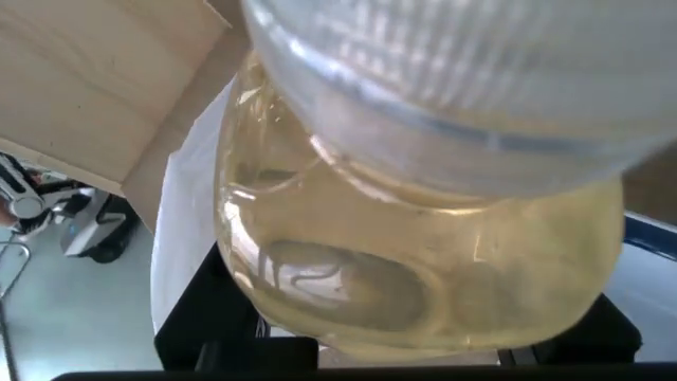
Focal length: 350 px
Q1. Give me the depth of the bag @ column 178, row 243. [mm] Format: JSON
A1. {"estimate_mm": 236}

Q2. Depth-wise, which is further back, the spot at pixel column 13, row 58 or the spot at pixel column 94, row 155? Format: JSON
A2. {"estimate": "spot at pixel column 94, row 155"}

Q3. In terms of depth, which comes first from the camera: the spot at pixel column 73, row 33 or the spot at pixel column 129, row 225? Format: JSON
A3. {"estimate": "spot at pixel column 73, row 33"}

Q4. Which of the two, the spot at pixel column 235, row 58 or the spot at pixel column 94, row 319, is further from the camera? Format: JSON
A4. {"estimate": "spot at pixel column 94, row 319"}

Q5. From the camera's point of view, is the spot at pixel column 92, row 23 more than 1000 mm away? Format: JSON
A5. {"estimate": false}

Q6. What's the spatial distance between the bag @ column 178, row 243 and the spot at pixel column 235, row 58 in mm? Format: JSON
A6. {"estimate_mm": 405}

